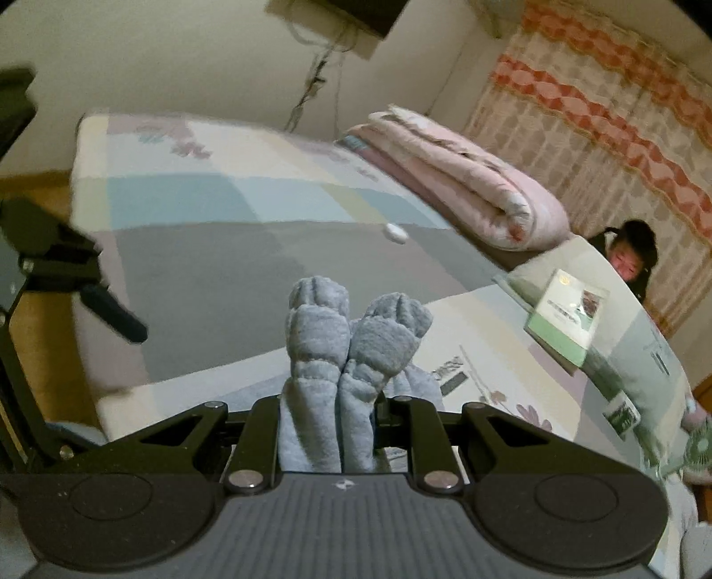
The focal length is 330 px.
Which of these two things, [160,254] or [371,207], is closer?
[160,254]

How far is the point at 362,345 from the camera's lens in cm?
10.1

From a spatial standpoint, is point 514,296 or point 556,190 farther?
point 556,190

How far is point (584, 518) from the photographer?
3.5 cm

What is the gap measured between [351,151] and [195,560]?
1.416m

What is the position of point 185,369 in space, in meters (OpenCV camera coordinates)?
(-0.133, 0.051, 0.248)

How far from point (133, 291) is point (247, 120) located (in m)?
1.520

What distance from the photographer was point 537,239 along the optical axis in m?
0.854

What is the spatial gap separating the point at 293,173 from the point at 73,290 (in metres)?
0.678

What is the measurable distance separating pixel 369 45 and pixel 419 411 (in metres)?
2.117

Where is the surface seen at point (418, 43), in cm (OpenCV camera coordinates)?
(48.1, -176.7, 166.5)

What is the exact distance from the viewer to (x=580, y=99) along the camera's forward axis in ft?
5.271

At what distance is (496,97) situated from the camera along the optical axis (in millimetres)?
2045

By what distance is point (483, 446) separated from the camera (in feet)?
0.226

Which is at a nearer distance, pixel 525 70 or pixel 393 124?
pixel 393 124

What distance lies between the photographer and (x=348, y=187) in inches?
32.47

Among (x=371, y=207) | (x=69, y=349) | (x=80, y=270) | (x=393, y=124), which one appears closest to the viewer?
(x=80, y=270)

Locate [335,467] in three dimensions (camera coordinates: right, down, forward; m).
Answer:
(-0.003, 0.043, 0.082)

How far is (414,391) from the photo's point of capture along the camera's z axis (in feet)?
0.381

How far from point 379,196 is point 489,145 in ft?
6.268

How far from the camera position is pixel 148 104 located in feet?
3.439

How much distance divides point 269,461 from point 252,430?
0.018 m

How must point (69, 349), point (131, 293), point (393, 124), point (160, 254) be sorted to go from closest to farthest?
point (69, 349) → point (131, 293) → point (160, 254) → point (393, 124)
